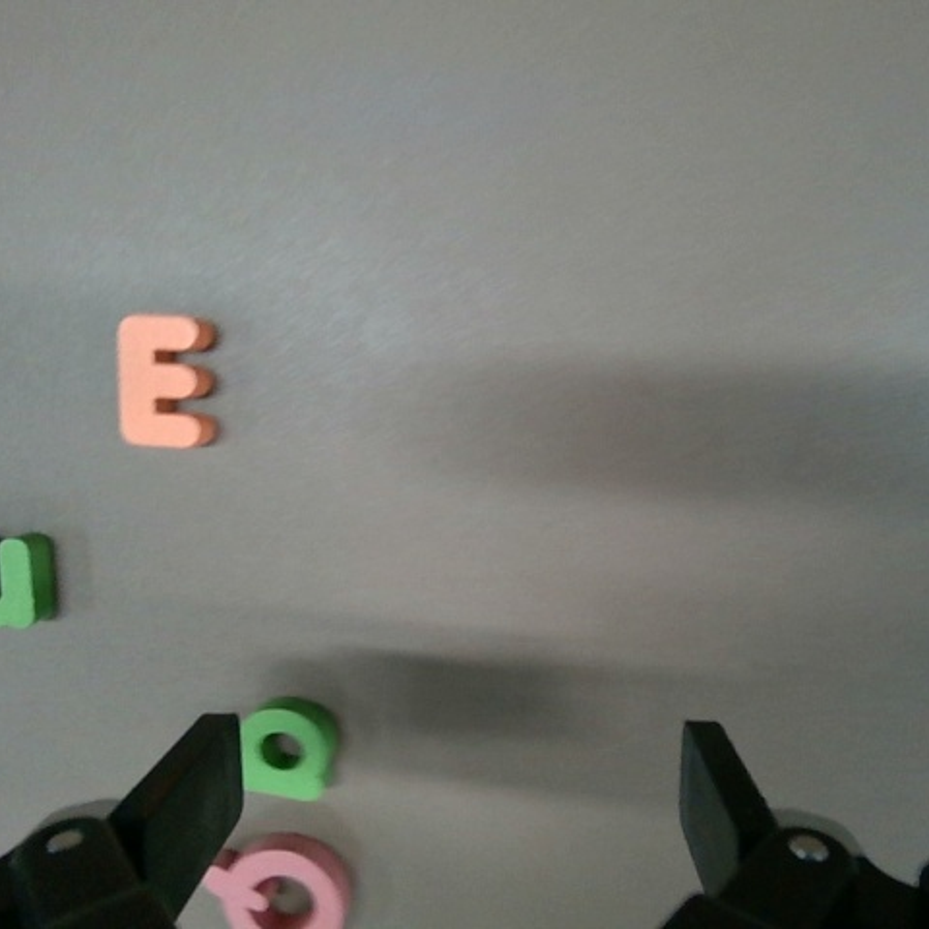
Question: on the wrist cam picture how far up or down is the pink letter seen at (283,887) from where the fingers aim
Roughly is fine. Don't use digits.
Answer: down by two inches

Question: left or right to line up w/ the green round letter seen at (289,748)?
Answer: left

Question: Is the pink letter seen at (283,887) to your left, gripper-wise? Reply YES or NO.
Answer: YES

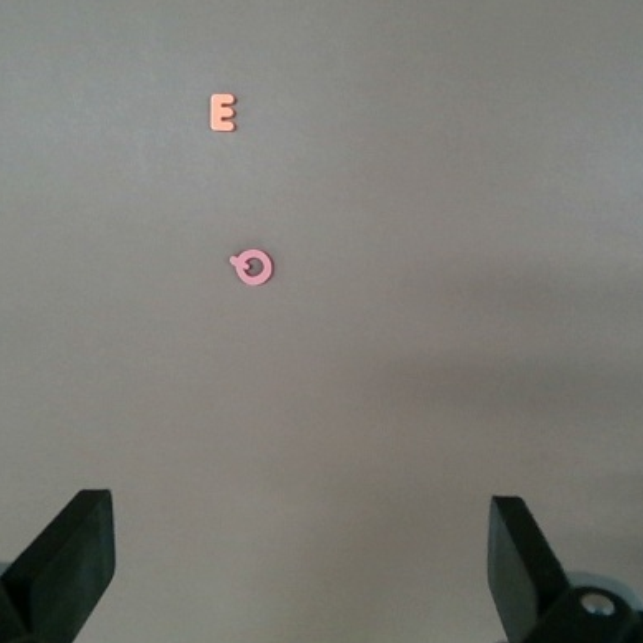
Question: left or right to line up w/ the pink letter?
Answer: left

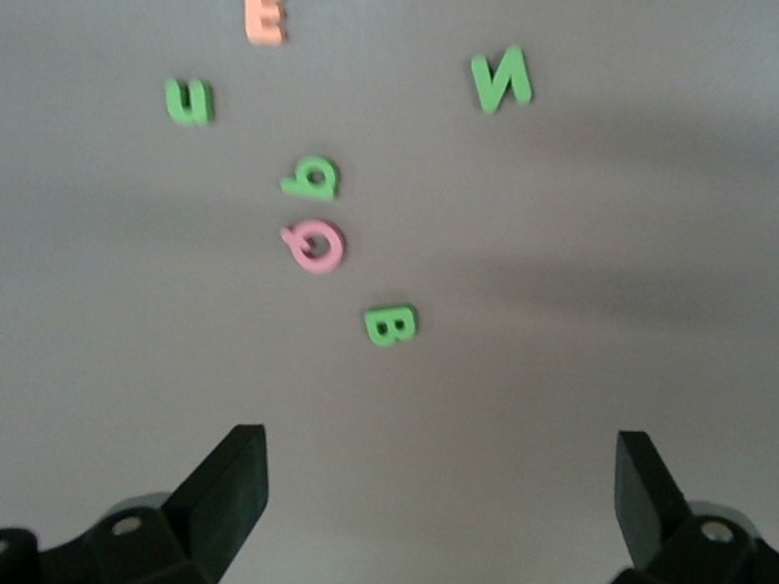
Question: left or right to line up w/ the green letters?
Answer: left

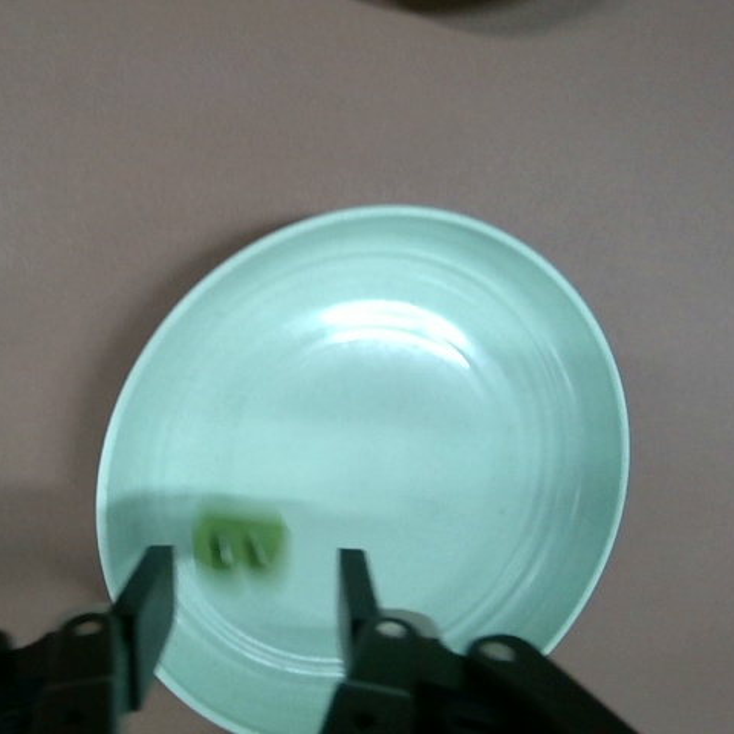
Question: left or right to line up w/ the green plate seen at (516,457)?
Answer: right

